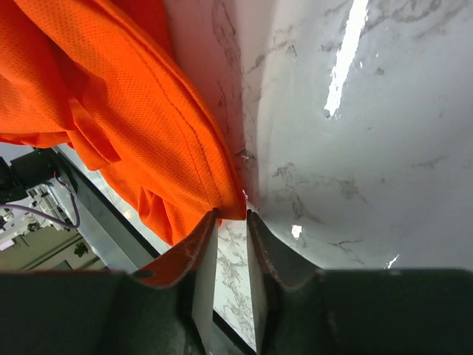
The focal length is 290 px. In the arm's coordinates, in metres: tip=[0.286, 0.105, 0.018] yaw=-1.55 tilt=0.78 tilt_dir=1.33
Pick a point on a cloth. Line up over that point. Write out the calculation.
Cloth: at (92, 81)
Going straight down, the gripper lands at: (234, 215)
Error right in the image ≈ -0.064 m
Error up in the image ≈ 0.061 m
Image right, in the arm's axes = (cos(yaw), sin(yaw)) = (cos(-1.55), sin(-1.55)) = (0.021, -1.000)
Image up, in the arm's axes = (-sin(yaw), cos(yaw)) = (1.000, 0.021)
Move = error right * image right + error up * image up = -0.064 * (0.021, -1.000) + 0.061 * (1.000, 0.021) = (0.060, 0.065) m
Target = tip + move = (0.286, 0.105) + (0.060, 0.065) = (0.346, 0.170) m
Length of the move = sqrt(0.060^2 + 0.065^2) = 0.088 m
Lined up before the move (within 0.02 m)? 0.088 >= 0.02, so no
